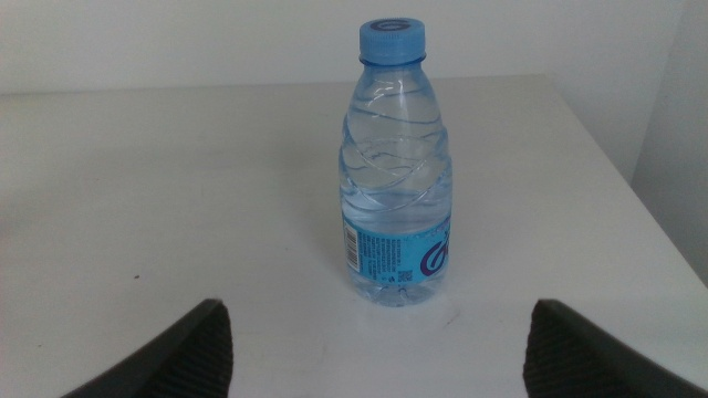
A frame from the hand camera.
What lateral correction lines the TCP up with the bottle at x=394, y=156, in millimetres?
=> Best guess: 13 mm right.
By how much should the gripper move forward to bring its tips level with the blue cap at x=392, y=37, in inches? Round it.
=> I'd say 5 in.
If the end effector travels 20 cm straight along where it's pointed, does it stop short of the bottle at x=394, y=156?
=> No.
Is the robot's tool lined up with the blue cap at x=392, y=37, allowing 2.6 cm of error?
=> No.
